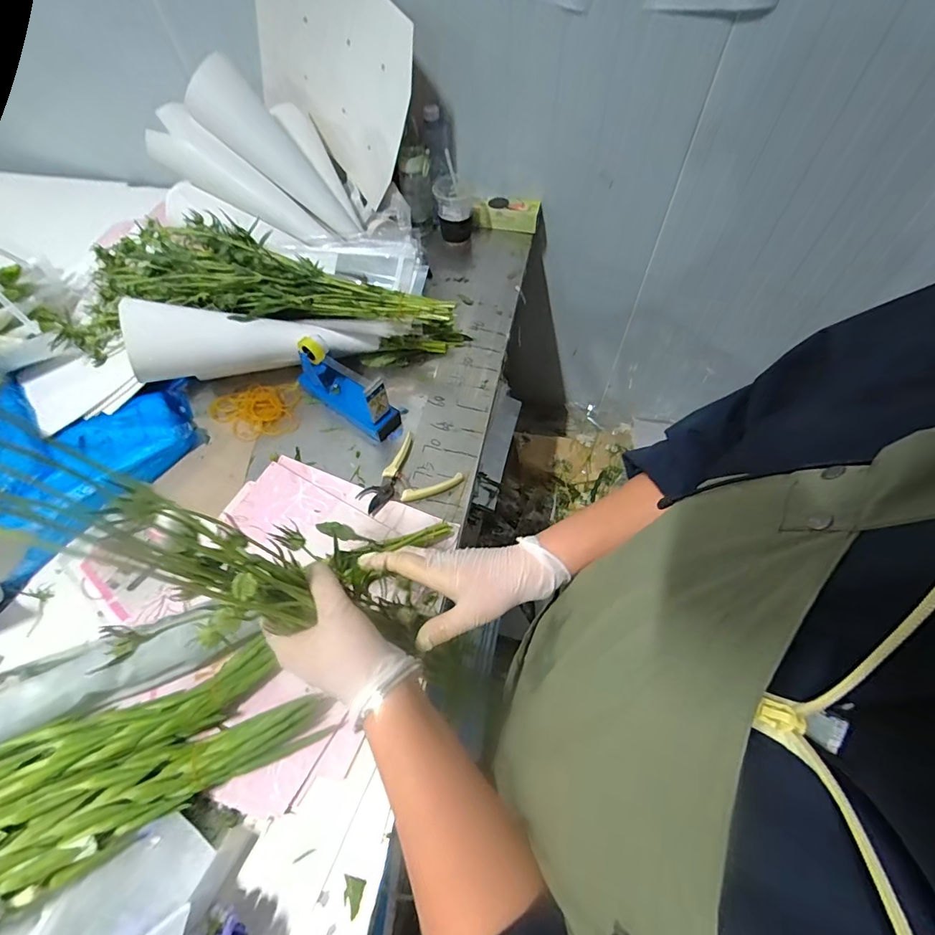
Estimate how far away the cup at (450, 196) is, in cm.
96.5
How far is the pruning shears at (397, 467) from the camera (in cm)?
74.2
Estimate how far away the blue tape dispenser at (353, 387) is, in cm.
77.2
